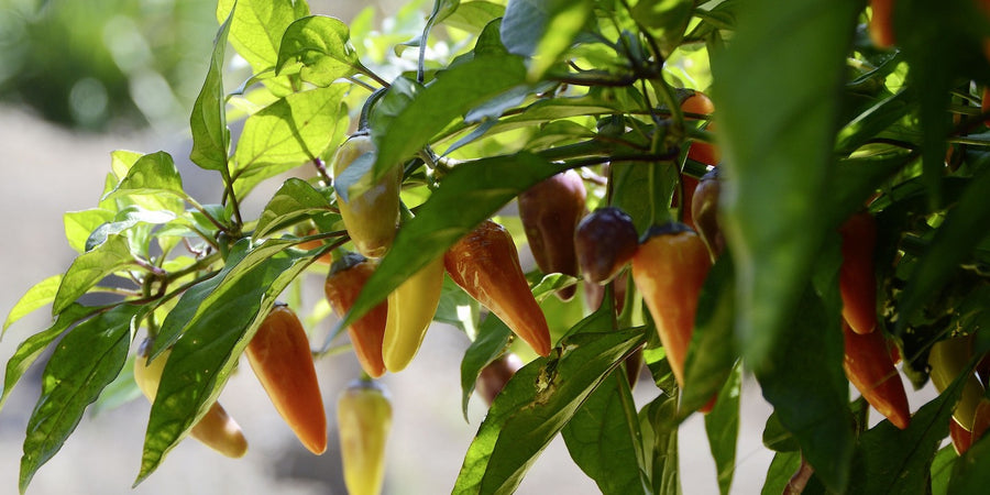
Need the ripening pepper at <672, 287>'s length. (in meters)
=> Estimated 0.043 meters.
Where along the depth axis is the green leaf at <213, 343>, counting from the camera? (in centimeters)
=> Close to 42.1 centimeters.
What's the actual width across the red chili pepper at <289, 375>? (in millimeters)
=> Looks like 16 millimeters.
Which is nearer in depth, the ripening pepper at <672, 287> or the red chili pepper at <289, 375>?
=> The ripening pepper is the nearer one.
